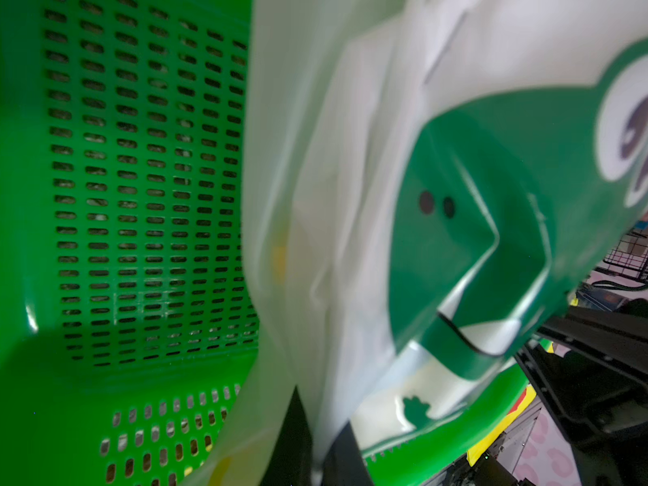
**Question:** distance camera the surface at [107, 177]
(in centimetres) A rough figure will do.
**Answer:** 13 cm

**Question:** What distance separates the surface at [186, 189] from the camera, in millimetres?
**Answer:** 145 mm

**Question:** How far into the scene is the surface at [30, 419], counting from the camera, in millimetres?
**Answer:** 124 mm

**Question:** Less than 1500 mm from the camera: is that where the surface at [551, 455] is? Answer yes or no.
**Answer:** yes

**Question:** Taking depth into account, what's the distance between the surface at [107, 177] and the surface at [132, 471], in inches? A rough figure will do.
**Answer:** 5 in

